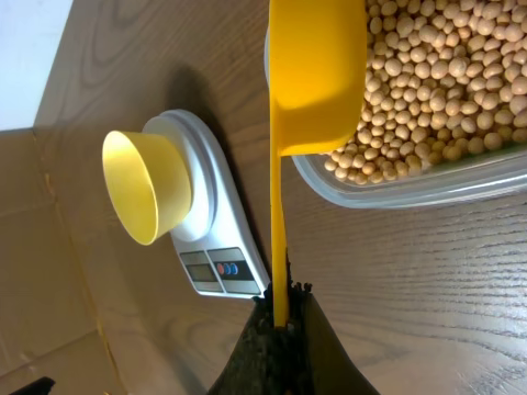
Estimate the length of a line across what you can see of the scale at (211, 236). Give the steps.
Physical size ≈ 21.6 cm
Opposite edges: (166, 111), (234, 296)
Size in pixels = √((234 - 166)² + (296 - 111)²) = 197 px
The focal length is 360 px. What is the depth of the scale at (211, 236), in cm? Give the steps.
Depth = focal length × physical size / size in pixels = 360 × 21.6 / 197 = 39.5 cm
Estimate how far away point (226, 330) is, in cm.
47.1
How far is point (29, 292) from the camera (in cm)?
93.0
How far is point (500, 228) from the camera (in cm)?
20.2
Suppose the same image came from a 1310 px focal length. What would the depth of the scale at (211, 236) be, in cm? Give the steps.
Depth = focal length × physical size / size in pixels = 1310 × 21.6 / 197 = 143.6 cm
